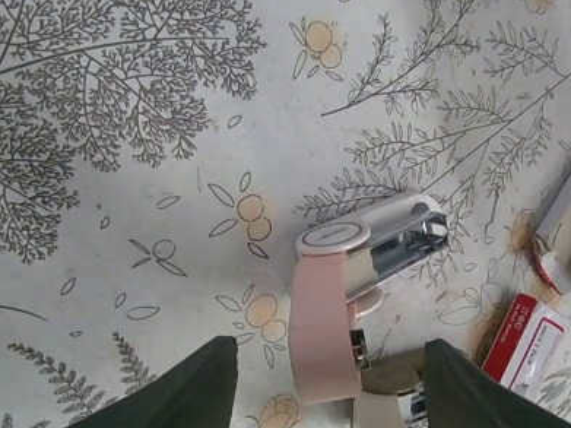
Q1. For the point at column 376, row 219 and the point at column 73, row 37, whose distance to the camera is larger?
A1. the point at column 376, row 219

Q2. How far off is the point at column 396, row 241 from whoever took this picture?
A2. 8.0 inches

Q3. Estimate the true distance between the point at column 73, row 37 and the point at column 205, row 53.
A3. 1.4 inches

